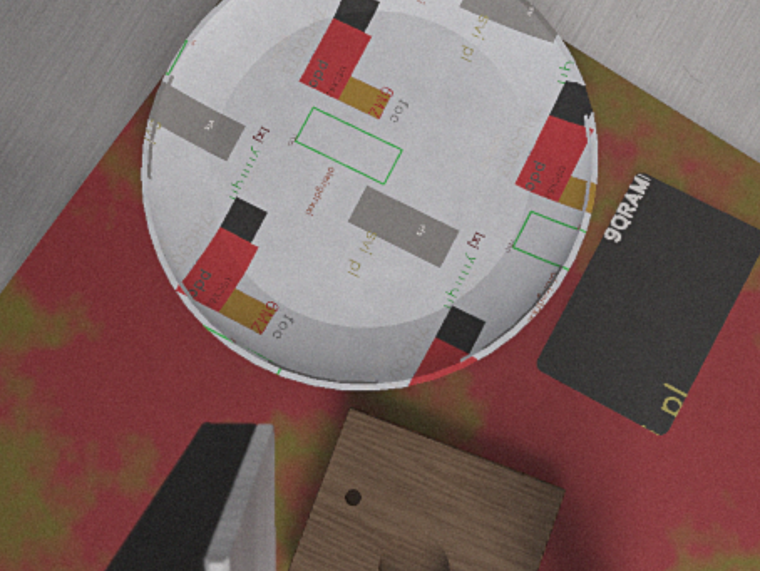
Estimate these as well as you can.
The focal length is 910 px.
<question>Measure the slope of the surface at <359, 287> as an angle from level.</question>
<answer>about 0°</answer>
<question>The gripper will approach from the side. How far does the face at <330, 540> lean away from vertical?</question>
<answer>about 90°</answer>
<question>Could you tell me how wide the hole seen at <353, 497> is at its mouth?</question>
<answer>about 6 millimeters</answer>
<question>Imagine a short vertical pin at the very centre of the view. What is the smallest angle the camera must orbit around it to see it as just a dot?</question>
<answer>about 10°</answer>
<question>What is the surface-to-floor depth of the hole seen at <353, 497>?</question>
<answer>about 4 millimeters</answer>
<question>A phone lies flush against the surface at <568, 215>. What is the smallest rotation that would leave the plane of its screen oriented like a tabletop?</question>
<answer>about 26°</answer>
